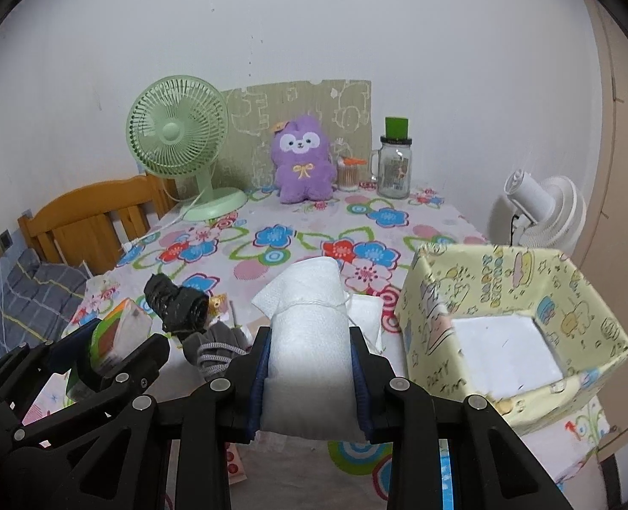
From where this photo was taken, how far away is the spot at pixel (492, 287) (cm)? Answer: Approximately 22.2 cm
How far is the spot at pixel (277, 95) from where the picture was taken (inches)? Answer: Approximately 22.6 in
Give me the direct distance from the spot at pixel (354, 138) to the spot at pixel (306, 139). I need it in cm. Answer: Approximately 15.3 cm
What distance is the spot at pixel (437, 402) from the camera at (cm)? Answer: Approximately 6.8 cm
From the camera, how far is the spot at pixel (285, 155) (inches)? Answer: Approximately 22.0 in
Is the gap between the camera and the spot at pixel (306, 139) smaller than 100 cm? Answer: Yep
